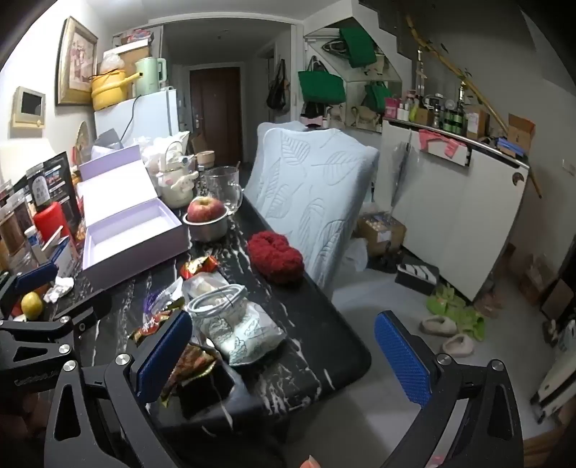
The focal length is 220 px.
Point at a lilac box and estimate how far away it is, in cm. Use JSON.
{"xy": [133, 231], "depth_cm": 47.5}
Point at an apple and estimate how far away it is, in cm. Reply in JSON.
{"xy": [205, 208], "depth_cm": 39.4}
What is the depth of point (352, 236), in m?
1.653
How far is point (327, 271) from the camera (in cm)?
48.3
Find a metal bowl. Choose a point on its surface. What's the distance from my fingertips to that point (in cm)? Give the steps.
Where the fingertips would meet: pixel (285, 306), depth ≈ 12.9 cm
Metal bowl: pixel (215, 229), depth ≈ 41.3 cm
Ahead = object depth − fingertip depth = 41.3 − 12.9 = 28.4 cm
Right of the fingertips ≈ -13.2 cm
Down from the fingertips ≈ -6.7 cm
Straight-line distance = √(ahead² + right² + down²) = √(28.4² + (-13.2)² + (-6.7)²) = 32.0 cm
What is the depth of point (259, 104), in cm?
294.8
